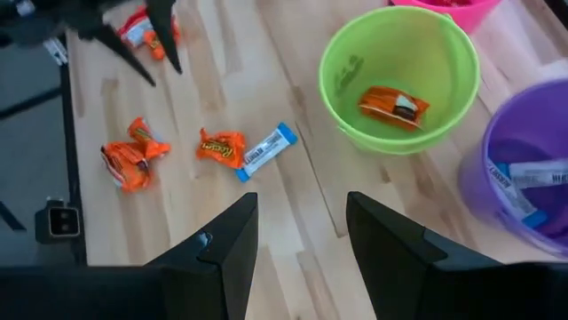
Checking: how far is the point at (296,29) from the point at (332,159) in centimeters?
about 21.5 cm
Could you estimate how far the point at (453,196) is from the camera in centimeters?
about 34.3 cm
Seen from the camera, which is farther off, the point at (344,177) or the point at (106,213)?
the point at (106,213)
Camera distance of the point at (139,283) in centimeters?
about 3.4 cm
